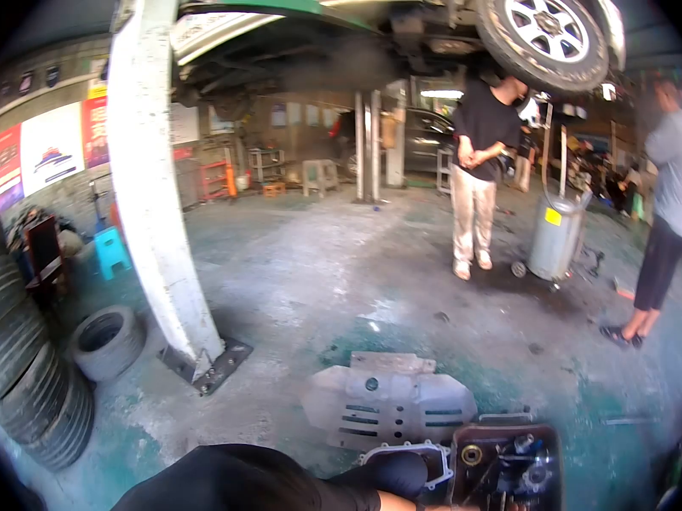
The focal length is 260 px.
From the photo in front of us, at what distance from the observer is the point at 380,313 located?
1451mm

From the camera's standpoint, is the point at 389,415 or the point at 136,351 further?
the point at 136,351

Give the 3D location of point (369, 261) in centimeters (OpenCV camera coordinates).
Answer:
(21.3, 4.4, 196.6)

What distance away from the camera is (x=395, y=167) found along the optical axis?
4089 millimetres

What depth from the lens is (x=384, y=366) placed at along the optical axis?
101.2cm

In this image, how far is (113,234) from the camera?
1.822 meters

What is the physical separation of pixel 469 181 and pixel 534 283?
0.919 metres

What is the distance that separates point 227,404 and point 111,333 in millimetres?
1044

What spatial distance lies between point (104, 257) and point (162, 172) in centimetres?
191.9

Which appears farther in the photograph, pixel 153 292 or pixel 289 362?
pixel 289 362

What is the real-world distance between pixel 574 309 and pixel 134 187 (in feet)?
8.212

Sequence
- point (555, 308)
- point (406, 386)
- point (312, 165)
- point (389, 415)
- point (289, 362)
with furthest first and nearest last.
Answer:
point (312, 165)
point (555, 308)
point (289, 362)
point (406, 386)
point (389, 415)

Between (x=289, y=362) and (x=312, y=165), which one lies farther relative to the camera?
(x=312, y=165)

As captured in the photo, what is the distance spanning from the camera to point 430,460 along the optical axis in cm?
63.1

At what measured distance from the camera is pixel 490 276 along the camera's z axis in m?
1.721

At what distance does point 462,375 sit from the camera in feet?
3.289

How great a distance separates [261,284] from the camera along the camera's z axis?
1726 mm

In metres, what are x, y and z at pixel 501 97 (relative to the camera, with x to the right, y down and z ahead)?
(0.964, -0.973, 1.156)

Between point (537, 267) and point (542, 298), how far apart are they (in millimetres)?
274

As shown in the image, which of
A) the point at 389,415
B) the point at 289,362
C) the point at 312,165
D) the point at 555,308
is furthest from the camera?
the point at 312,165

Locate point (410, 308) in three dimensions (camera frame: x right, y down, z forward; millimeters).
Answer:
(409, 313, 1482)

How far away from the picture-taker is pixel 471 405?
2.660 feet

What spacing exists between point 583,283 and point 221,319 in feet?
8.938
